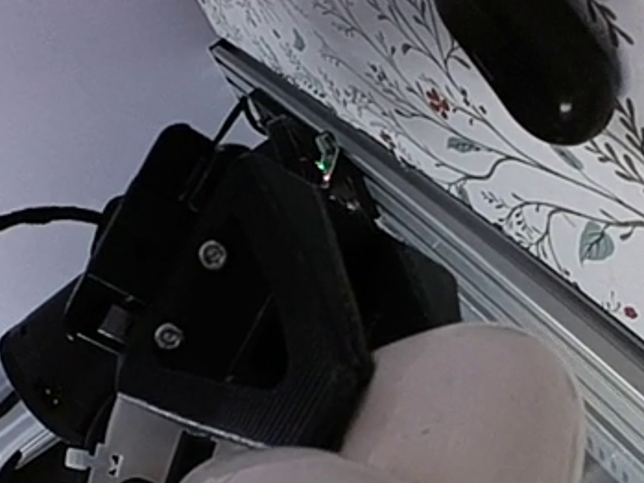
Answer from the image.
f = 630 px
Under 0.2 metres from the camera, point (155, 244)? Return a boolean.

True

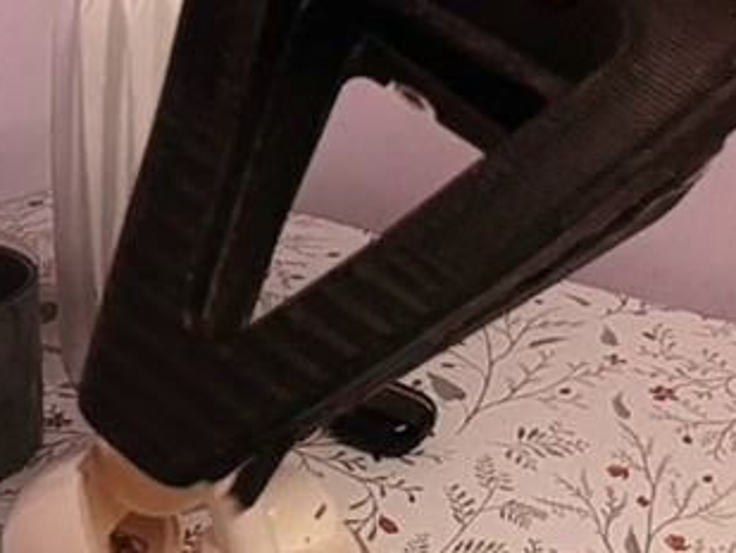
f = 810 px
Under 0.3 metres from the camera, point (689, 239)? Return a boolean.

False

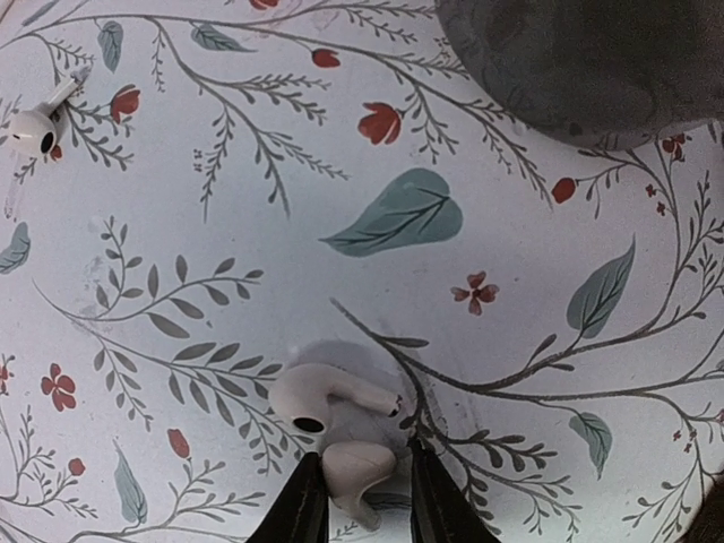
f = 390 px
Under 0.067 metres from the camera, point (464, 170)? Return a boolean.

False

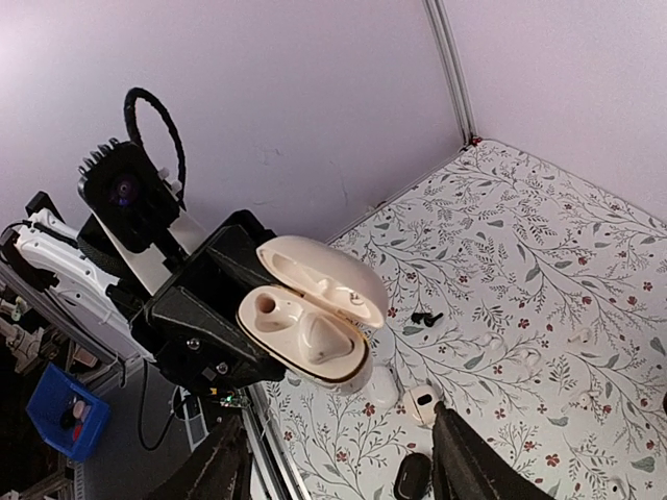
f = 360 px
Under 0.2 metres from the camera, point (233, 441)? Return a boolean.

True

